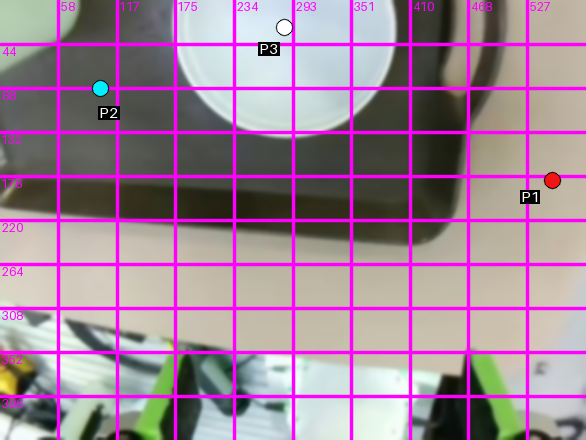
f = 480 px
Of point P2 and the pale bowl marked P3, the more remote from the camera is point P2.
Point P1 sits 29.3 centimetres from the camera.
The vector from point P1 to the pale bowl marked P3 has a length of 20.1 centimetres.
